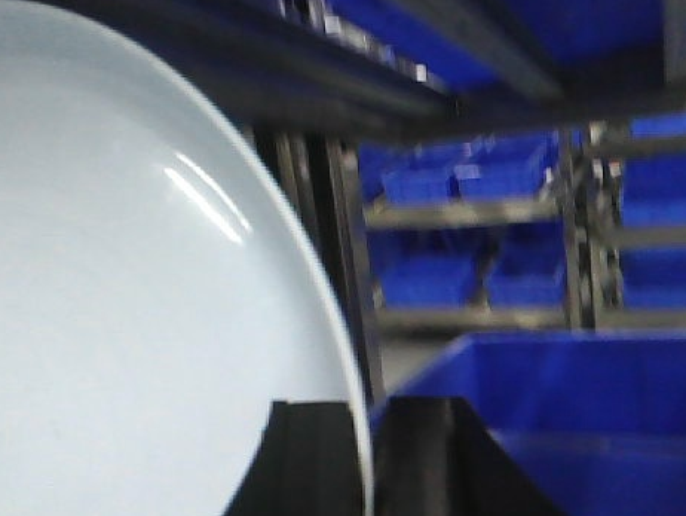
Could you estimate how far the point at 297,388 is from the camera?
6.36 inches

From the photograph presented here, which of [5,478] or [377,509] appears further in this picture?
[5,478]

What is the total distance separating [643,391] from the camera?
1.041 meters

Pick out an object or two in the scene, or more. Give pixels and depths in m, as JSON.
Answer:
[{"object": "plate", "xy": [82, 333], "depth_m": 0.160}]

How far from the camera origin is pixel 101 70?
169 millimetres

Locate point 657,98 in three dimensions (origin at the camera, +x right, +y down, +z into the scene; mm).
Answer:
(405, -205, 949)

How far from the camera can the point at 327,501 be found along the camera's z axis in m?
0.088

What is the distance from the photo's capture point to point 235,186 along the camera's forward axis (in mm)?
169

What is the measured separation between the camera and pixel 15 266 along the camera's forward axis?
15.8 cm

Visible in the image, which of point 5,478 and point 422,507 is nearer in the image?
point 422,507

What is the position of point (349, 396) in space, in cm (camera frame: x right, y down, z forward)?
(0.1, 2.9, 15.3)

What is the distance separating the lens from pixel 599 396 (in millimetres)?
1072

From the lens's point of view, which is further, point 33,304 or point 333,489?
point 33,304

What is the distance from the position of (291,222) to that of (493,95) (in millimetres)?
936

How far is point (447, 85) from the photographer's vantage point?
1.004m

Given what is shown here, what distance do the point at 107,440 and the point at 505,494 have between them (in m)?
0.108

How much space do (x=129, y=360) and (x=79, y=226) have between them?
0.101ft
